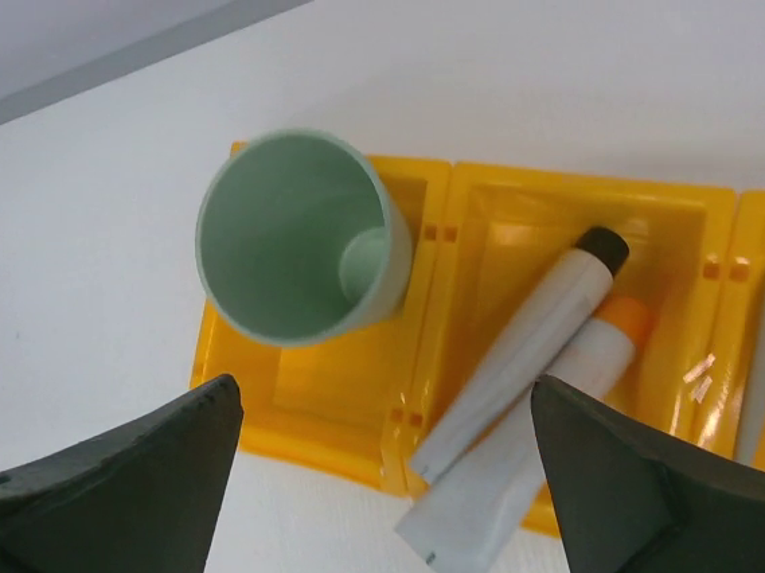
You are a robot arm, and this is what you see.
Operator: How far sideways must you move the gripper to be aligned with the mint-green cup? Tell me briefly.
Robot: Best guess: 4.7 cm left.
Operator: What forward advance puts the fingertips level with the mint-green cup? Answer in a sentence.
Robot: It's 13.7 cm.
